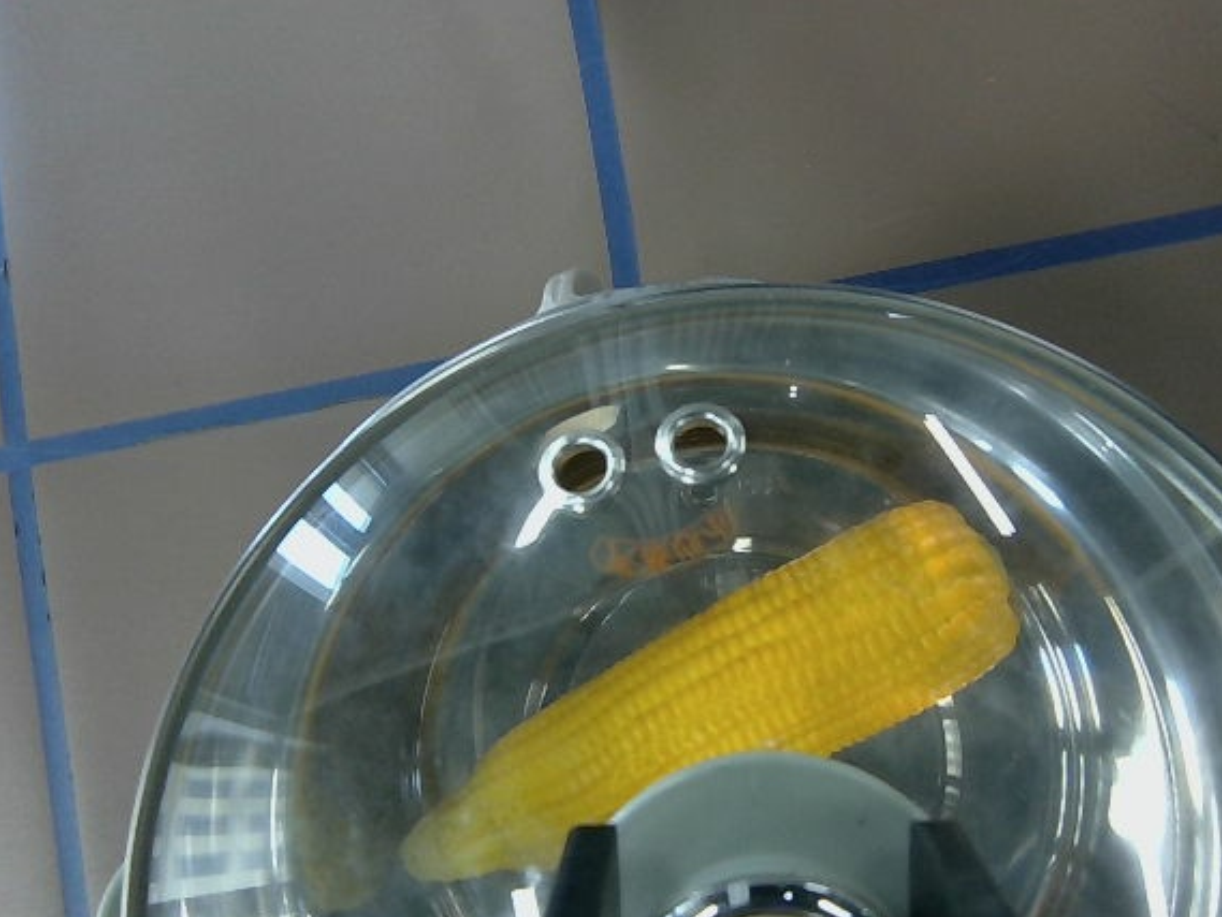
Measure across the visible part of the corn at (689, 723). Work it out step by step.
Actual size ~ 16.8 cm
Edges: (411, 871), (998, 561)
Apparent size = sqrt((998 - 411)**2 + (871 - 561)**2) = 664 px
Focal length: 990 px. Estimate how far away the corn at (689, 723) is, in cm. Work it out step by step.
Distance = focal length * actual size / apparent size = 990 * 16.8 / 664 = 25.0 cm
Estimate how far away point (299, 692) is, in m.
0.229
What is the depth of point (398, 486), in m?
0.226
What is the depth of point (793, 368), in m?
0.224
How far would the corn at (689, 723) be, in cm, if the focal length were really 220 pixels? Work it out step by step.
Distance = focal length * actual size / apparent size = 220 * 16.8 / 664 = 5.6 cm
